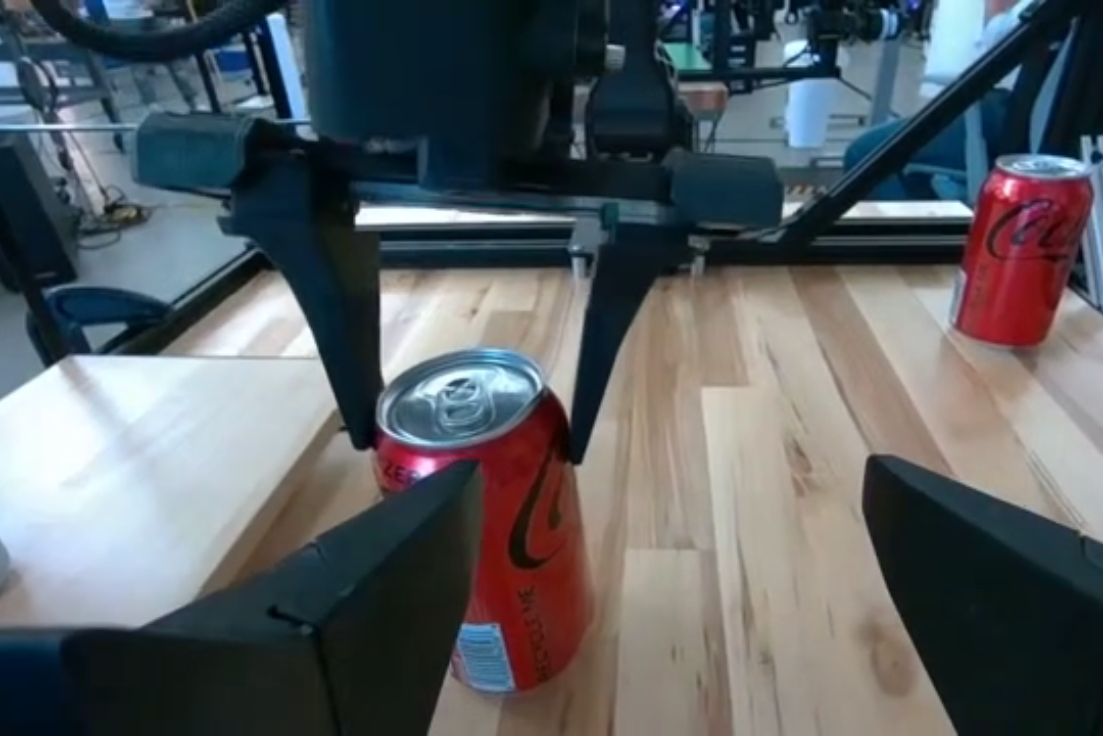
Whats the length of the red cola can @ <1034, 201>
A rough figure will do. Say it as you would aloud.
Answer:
thirteen centimetres
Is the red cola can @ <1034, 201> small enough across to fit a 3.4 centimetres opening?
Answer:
no
